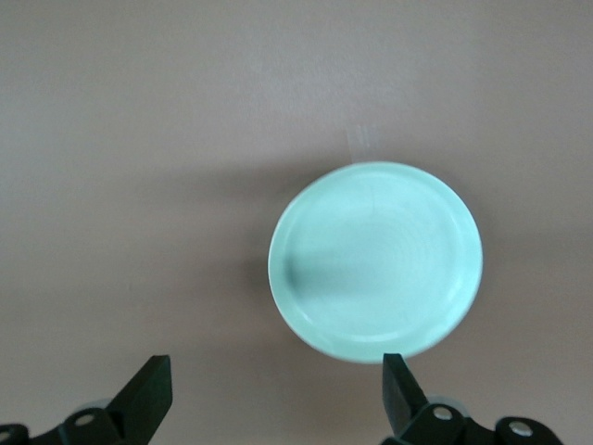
| up-down alignment to the green plate at [375, 260], tool frame | 18 millimetres up |
| end effector approach distance the green plate at [375, 260] | 160 millimetres |
| the green plate at [375, 260] horizontal side vs hand | Right |
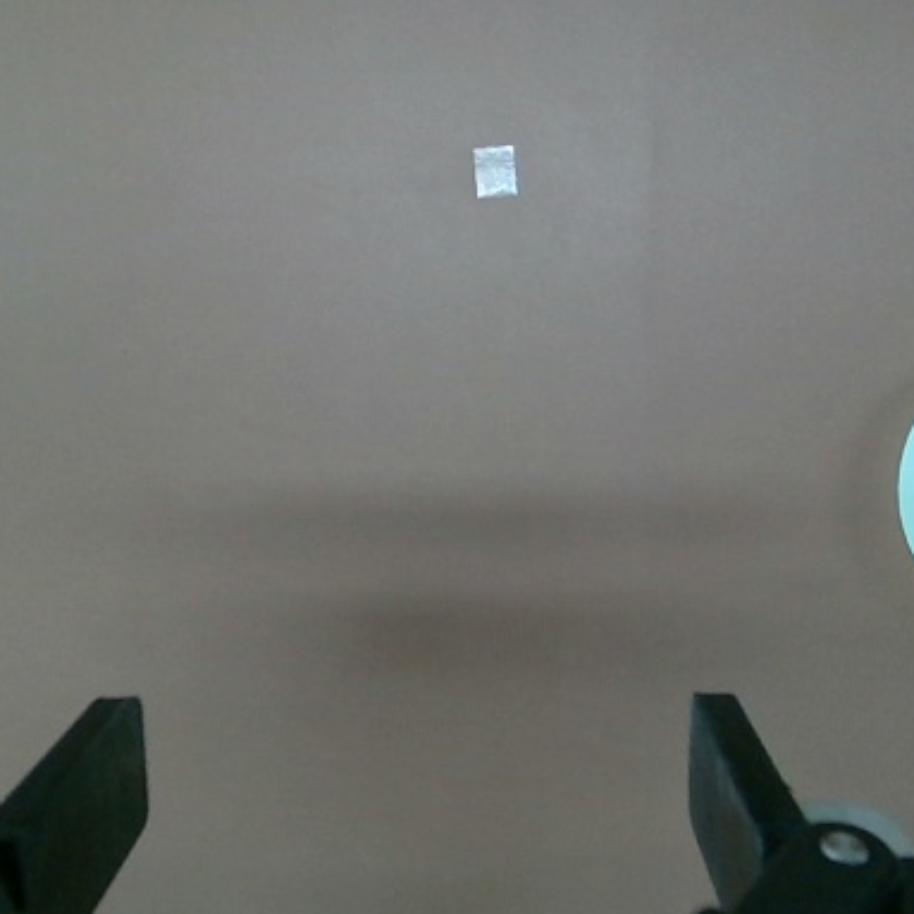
| up-down alignment to the small pale scrap at [495, 168], tool frame | 145 millimetres up |
| end effector approach distance the small pale scrap at [495, 168] | 397 millimetres |
| the small pale scrap at [495, 168] horizontal side vs hand | Right |
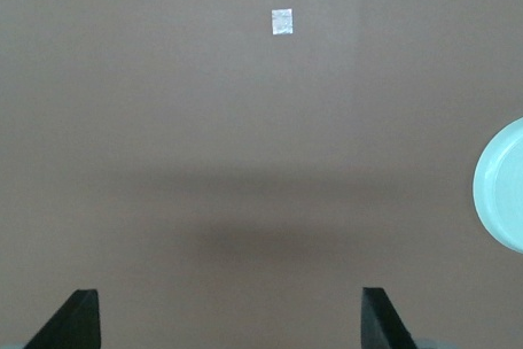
| up-down alignment to the small white tag at [283, 22], tool frame | 158 millimetres up |
| end effector approach distance the small white tag at [283, 22] | 382 millimetres |
| the small white tag at [283, 22] horizontal side vs hand | Right |
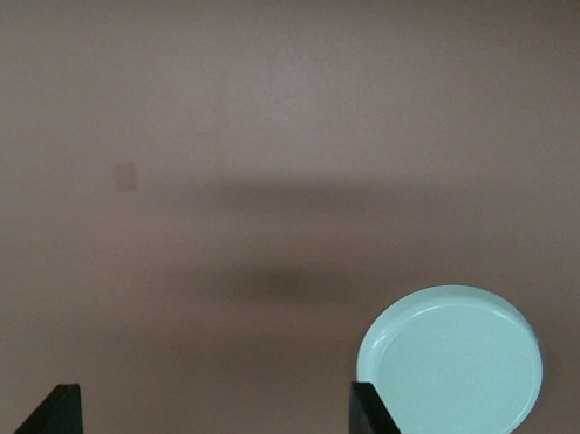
| end effector approach distance the green plate at [449, 365] | 255 millimetres |
| the green plate at [449, 365] horizontal side vs hand | Right |
